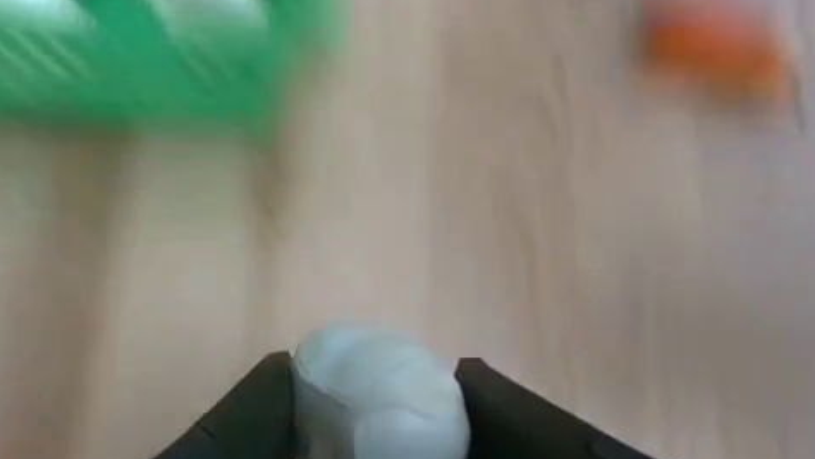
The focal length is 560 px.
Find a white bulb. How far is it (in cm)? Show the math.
Pixel: (382, 418)
Opposite edges: (302, 440), (468, 435)
Span in the image = sqrt((468 - 302)^2 + (440 - 435)^2) = 166 px
Real span: about 2.7 cm
Depth = focal length * real span / span in the image = 560 * 2.7 / 166 = 9.1 cm
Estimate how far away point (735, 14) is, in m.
0.190
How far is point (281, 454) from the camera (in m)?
0.080
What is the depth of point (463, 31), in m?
0.192
